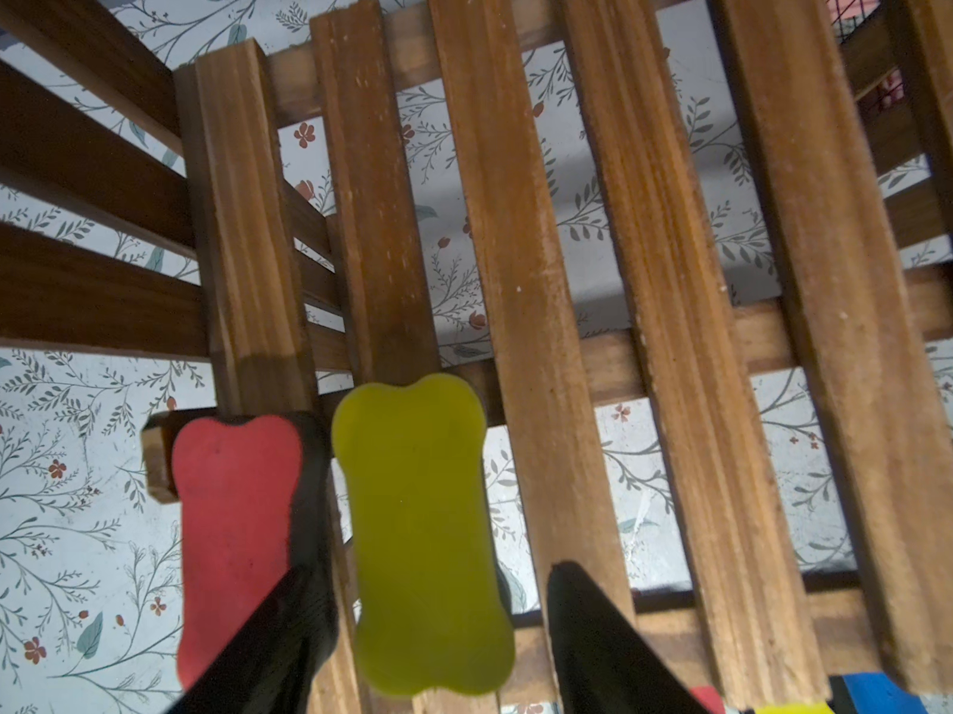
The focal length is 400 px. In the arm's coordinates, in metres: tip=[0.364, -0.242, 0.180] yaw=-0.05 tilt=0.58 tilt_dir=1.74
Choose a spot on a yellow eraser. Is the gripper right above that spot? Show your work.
Yellow eraser: at (415, 494)
Spot straight below the gripper: (429, 582)
Offset right in the image ~ -0.003 m
Offset up in the image ~ 0.020 m
Image right, in the arm's axes = (cos(yaw), sin(yaw)) = (cos(-0.05), sin(-0.05)) = (0.999, -0.050)
Image up, in the arm's axes = (-sin(yaw), cos(yaw)) = (0.050, 0.999)
Move = offset right * image right + offset up * image up = -0.003 * (0.999, -0.050) + 0.020 * (0.050, 0.999) = (-0.002, 0.020) m
Goal = tip + move = (0.364, -0.242) + (-0.002, 0.020) = (0.362, -0.222) m
Length of the move = sqrt((-0.002)**2 + 0.020**2) = 0.02010 m
Lined up (within 0.02 m)? 0.02010 >= 0.02, so no
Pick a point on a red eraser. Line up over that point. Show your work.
Red eraser: at (229, 526)
Spot straight below the gripper: (429, 582)
Offset right in the image ~ -0.052 m
Offset up in the image ~ 0.010 m
Image right, in the arm's axes = (cos(yaw), sin(yaw)) = (cos(-0.05), sin(-0.05)) = (0.999, -0.050)
Image up, in the arm's axes = (-sin(yaw), cos(yaw)) = (0.050, 0.999)
Move = offset right * image right + offset up * image up = -0.052 * (0.999, -0.050) + 0.010 * (0.050, 0.999) = (-0.051, 0.013) m
Goal = tip + move = (0.364, -0.242) + (-0.051, 0.013) = (0.313, -0.229) m
Length of the move = sqrt((-0.051)**2 + 0.013**2) = 0.053 m
Already lined up (within 0.02 m)? 0.053 >= 0.02, so no
